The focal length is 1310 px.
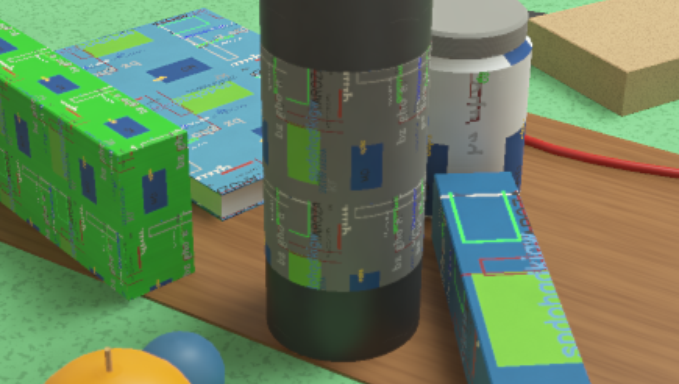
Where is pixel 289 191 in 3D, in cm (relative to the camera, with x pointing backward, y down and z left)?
(-58.7, 0.0, 2.2)

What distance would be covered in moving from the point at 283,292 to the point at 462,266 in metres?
0.085

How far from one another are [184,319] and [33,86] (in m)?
0.146

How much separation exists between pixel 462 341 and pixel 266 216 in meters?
0.109

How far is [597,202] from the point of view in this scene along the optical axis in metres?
0.754

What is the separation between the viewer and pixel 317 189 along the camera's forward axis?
57.9 cm

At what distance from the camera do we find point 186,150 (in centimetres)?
65.3

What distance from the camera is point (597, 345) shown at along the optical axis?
0.634 m

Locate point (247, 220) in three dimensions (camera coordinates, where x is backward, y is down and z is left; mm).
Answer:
(-735, 16, 51)

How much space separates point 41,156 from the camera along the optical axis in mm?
690

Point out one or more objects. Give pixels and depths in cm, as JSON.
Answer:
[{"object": "box", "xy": [675, 41], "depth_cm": 88.2}]

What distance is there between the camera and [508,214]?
2.175 ft

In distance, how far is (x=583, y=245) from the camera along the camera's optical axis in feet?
2.338

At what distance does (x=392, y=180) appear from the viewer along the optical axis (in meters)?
0.582
